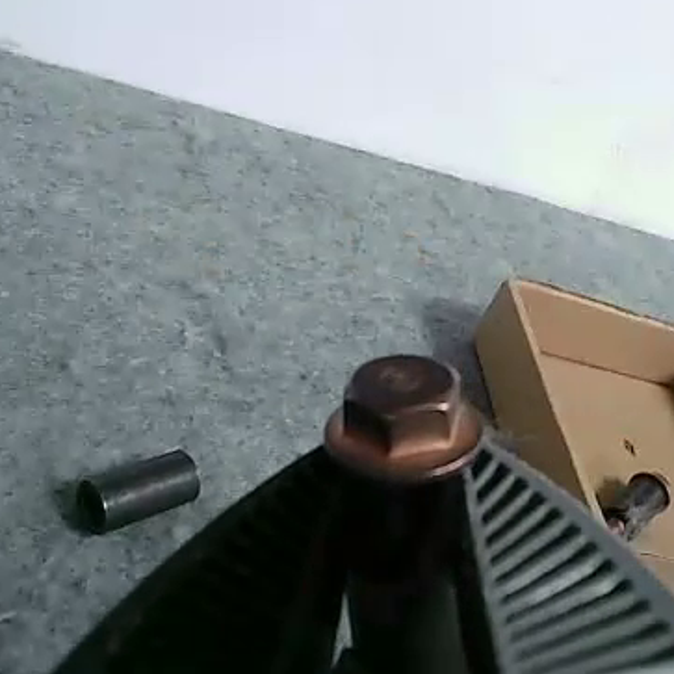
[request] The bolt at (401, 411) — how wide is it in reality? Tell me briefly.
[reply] Somewhere near 1.8 centimetres.
